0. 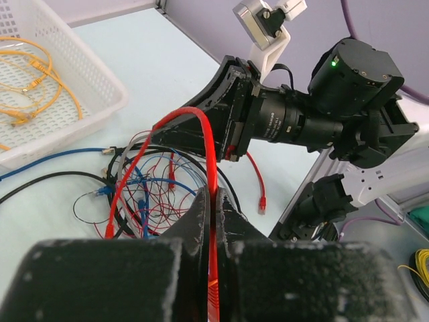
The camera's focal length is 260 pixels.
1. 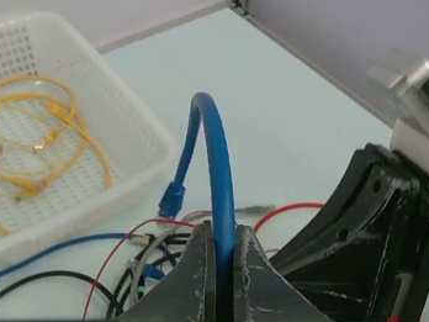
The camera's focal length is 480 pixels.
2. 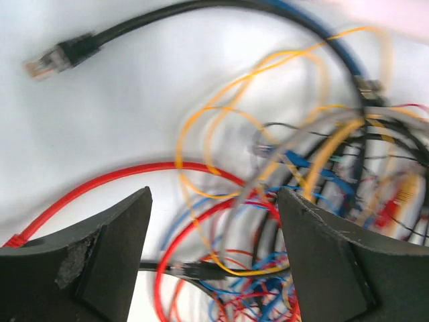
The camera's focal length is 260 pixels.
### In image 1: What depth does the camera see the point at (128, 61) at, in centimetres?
Around 83.1 cm

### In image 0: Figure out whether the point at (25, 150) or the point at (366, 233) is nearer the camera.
The point at (25, 150)

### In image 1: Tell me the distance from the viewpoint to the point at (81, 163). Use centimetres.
Around 66.3 cm

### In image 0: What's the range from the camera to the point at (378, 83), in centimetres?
Around 22.1 cm

